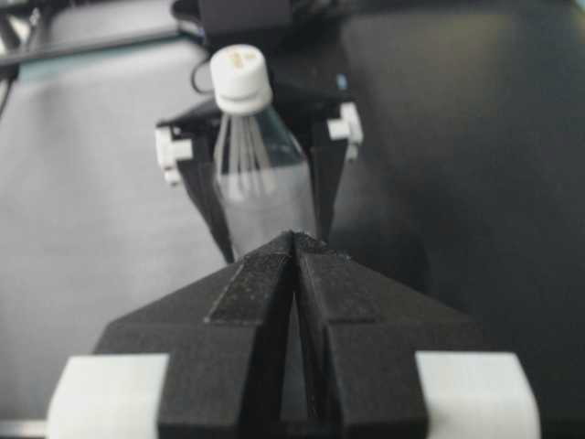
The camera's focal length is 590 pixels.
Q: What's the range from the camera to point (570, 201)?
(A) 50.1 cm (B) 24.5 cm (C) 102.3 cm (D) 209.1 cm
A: A
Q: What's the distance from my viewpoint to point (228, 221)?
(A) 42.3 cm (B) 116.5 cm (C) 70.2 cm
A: A
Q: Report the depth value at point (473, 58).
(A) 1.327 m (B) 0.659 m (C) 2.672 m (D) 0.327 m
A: B
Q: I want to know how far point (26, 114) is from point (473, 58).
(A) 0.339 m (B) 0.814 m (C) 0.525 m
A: C
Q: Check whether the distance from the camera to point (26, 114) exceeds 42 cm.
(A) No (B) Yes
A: B
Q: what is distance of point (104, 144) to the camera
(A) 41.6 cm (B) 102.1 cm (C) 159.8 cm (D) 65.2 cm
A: D
